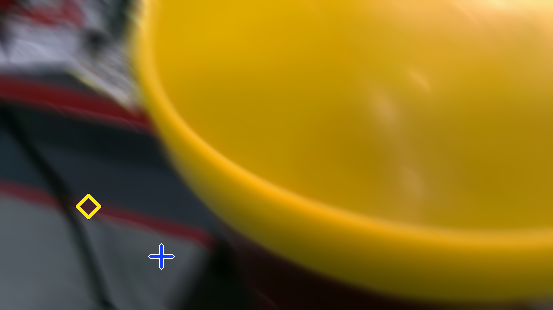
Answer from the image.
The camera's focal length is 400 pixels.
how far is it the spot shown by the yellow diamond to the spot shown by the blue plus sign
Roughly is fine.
Approximately 22 cm.
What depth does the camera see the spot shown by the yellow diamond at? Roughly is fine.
Approximately 104 cm.
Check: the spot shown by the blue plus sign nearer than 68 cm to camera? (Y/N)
N.
